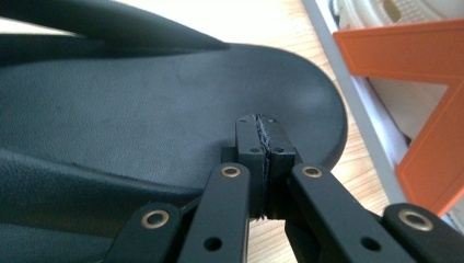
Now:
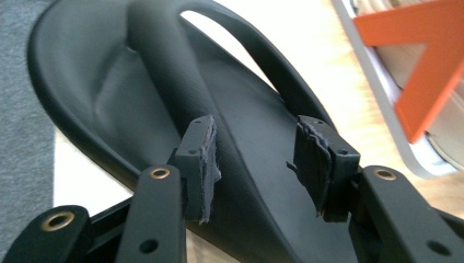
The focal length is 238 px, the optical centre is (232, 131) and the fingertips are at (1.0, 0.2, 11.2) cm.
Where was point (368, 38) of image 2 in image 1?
[356, 65]
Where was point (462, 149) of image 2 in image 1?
out of view
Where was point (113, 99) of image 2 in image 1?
out of view
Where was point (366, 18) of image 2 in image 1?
[352, 34]
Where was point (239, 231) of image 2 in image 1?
out of view
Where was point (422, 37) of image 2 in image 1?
[441, 78]
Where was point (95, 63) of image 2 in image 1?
out of view
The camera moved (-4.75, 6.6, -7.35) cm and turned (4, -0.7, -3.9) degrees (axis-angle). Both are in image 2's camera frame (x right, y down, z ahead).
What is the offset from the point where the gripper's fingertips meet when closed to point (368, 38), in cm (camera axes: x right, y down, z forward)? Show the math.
Same point in image 1: (356, 65)
Lens distortion: small
With the camera's turn undone = (356, 65) rotated by (-4, 0.7, 3.9) degrees = (361, 91)
Shift in y = 91 - 38 = 53 px
Pixels from centre = 91 - 131 = -40 px
Depth = (focal length × move down - pixels from centre × move ahead) / shift = (238 × 6.6 - (-40) × (-7.35)) / 53 = (1570.8 - 294) / 53 = 1276.8 / 53 = 24.1 cm
Right of the camera ≈ 13.9 cm
Down from the camera ≈ -9.5 cm
Offset = (right, down, depth) - fingertips = (13.9, -9.5, 24.1) - (1.0, 0.2, 11.2) = (12.9, -9.7, 12.9) cm
Between the fingers? no
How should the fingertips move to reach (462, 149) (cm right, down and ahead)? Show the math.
Same point in image 1: out of view, so can't triangulate
Estimated depth ≈ 20.2 cm
Right of the camera ≈ 19.7 cm
Down from the camera ≈ 1.5 cm
Offset = (right, down, depth) - fingertips = (19.7, 1.5, 20.2) - (1.0, 0.2, 11.2) = (18.7, 1.3, 9.0) cm
Between the fingers? no
